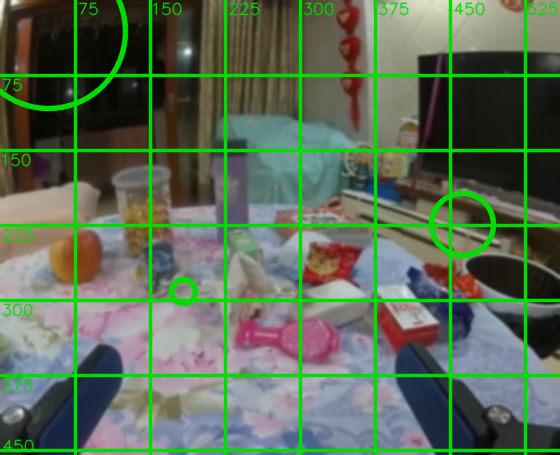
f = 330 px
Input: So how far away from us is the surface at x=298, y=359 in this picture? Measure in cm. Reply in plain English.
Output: The depth of the surface at x=298, y=359 is 30.2 centimetres.
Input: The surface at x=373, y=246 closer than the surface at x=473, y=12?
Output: Yes
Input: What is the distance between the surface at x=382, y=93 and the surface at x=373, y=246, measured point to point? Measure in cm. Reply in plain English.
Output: The surface at x=382, y=93 and the surface at x=373, y=246 are 193.6 centimetres apart.
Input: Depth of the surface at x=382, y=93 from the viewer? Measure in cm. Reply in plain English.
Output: The camera is separated from the surface at x=382, y=93 by 216.8 centimetres.
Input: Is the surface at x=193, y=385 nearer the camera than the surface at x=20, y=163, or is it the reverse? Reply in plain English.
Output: Comparing the surface at x=193, y=385 and the surface at x=20, y=163, the smaller distance from the camera belongs to the surface at x=193, y=385.
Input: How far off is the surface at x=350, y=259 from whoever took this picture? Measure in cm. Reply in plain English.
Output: From the viewpoint of this photo, the surface at x=350, y=259 is 42.9 centimetres away.
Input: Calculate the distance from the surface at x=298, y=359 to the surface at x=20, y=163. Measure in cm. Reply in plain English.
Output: The actual distance between the surface at x=298, y=359 and the surface at x=20, y=163 is close to 279.9 centimetres.
